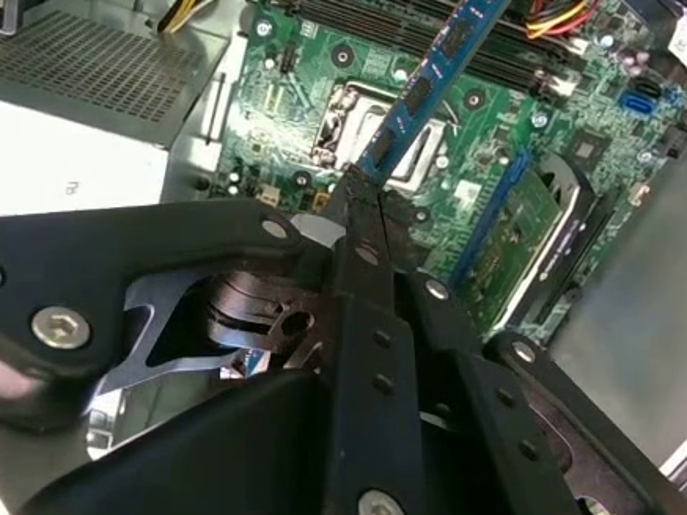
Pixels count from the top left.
greater camera distance (the spot at (x=640, y=398), the spot at (x=324, y=484)):
The spot at (x=640, y=398).
Euclidean the spot at (x=79, y=322)–the spot at (x=260, y=242):
4.2cm.
the spot at (x=79, y=322) vs the spot at (x=260, y=242) farther:
The spot at (x=260, y=242).
measured depth of the spot at (x=598, y=132):
34.8cm.
